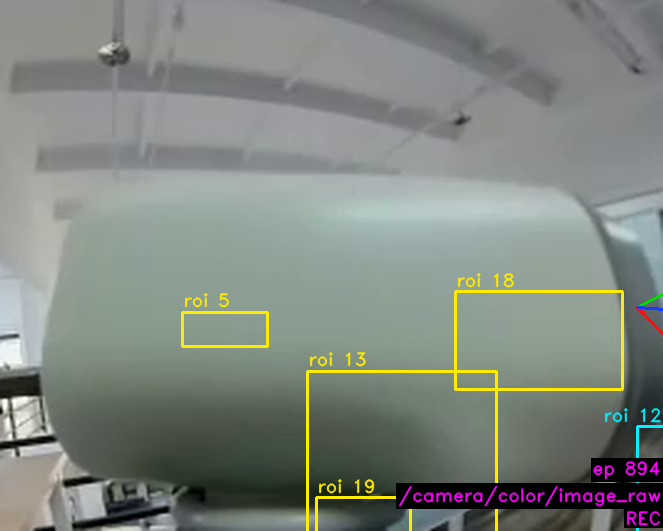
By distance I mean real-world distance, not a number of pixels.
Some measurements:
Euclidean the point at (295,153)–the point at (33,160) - 11.7 ft
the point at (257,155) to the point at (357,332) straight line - 18.9 ft
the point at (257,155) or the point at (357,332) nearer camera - the point at (357,332)
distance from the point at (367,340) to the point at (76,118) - 15.8 ft
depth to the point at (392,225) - 0.2 ft
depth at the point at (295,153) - 18.5 ft
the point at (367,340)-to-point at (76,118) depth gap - 11.6 ft
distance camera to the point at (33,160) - 12.7 ft
